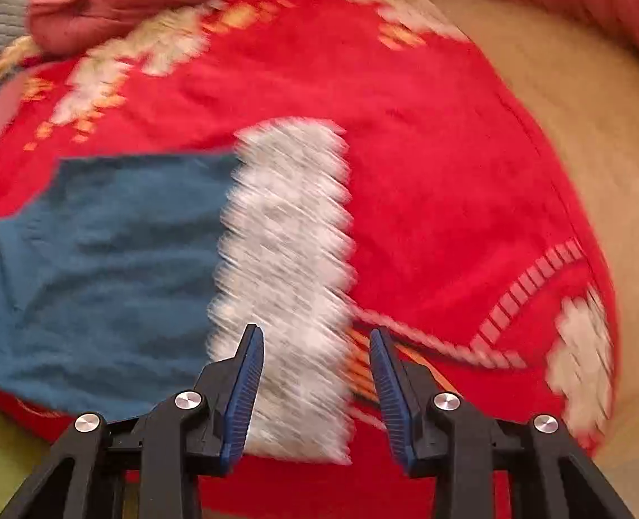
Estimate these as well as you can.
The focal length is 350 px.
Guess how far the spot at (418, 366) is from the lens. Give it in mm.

95 mm.

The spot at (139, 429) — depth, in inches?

2.7 in.

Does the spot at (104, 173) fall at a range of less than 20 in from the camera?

Yes.

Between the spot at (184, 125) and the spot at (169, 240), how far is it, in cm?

15.3 cm.

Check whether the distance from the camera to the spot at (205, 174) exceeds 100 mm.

Yes.

